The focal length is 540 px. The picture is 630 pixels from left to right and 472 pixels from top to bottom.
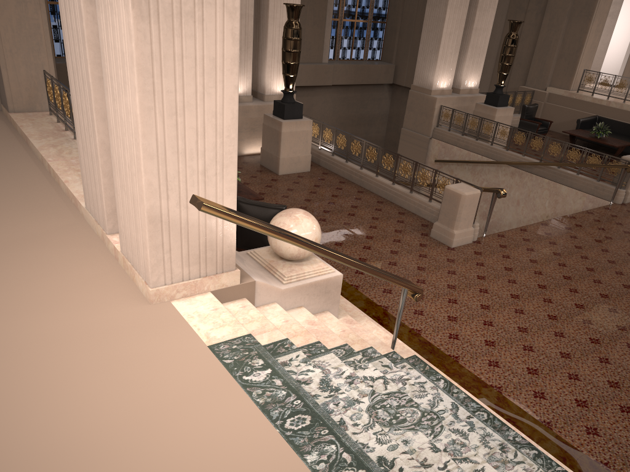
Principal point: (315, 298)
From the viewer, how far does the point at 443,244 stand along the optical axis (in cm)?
795

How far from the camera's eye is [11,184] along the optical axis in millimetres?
5862

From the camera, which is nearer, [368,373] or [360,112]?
[368,373]

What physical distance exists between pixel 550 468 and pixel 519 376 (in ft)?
4.43

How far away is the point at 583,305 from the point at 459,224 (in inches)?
78.1

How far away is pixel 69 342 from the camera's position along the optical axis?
356 centimetres

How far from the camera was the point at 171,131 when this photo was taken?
11.6 ft

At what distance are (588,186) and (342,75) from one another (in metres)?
11.3

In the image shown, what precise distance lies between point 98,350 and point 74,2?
2550 millimetres

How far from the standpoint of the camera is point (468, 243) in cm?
804

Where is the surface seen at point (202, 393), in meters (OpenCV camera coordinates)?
(-0.68, 0.57, 3.24)

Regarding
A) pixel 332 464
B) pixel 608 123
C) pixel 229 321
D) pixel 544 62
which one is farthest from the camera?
pixel 544 62

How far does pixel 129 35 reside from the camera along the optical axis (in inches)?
125

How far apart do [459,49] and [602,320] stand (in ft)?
32.2

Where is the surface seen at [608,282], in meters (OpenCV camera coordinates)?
(3.97, -0.21, 7.33)

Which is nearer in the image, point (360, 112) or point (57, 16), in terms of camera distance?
point (57, 16)

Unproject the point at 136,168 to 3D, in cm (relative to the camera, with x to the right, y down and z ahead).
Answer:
(-120, -87, 364)

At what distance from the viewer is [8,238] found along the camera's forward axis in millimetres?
4751

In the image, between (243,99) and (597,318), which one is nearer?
(597,318)

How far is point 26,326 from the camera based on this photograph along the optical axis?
3.67 meters

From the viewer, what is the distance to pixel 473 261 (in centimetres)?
752

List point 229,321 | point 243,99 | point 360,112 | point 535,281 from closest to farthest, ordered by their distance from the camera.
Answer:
point 229,321, point 535,281, point 243,99, point 360,112

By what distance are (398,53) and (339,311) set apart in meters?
18.0
